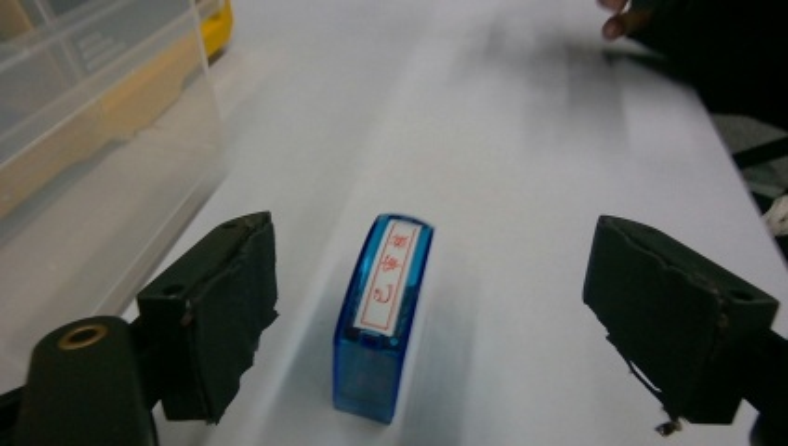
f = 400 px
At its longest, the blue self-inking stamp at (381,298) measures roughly 68mm.
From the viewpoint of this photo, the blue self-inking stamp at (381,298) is 107mm away.
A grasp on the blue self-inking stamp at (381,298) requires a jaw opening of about 18mm.
